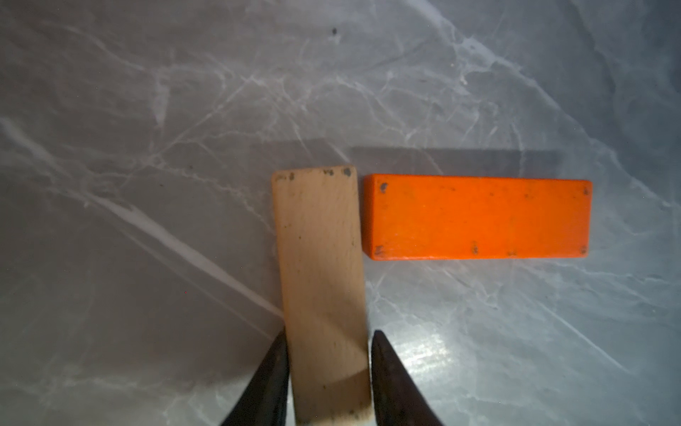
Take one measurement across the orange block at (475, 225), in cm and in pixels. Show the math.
Actual size: about 2.9 cm
Edge pixels: (475, 258), (477, 176)
Size in the image = sqrt((477 - 475)^2 + (258 - 176)^2) = 82 px
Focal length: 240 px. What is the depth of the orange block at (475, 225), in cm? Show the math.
Depth = focal length * actual size / size in the image = 240 * 2.9 / 82 = 8.5 cm
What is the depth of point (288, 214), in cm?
8.0
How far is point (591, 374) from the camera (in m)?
0.115
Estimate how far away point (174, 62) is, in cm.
8.6
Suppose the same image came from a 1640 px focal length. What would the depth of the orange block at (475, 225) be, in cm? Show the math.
Depth = focal length * actual size / size in the image = 1640 * 2.9 / 82 = 58.0 cm
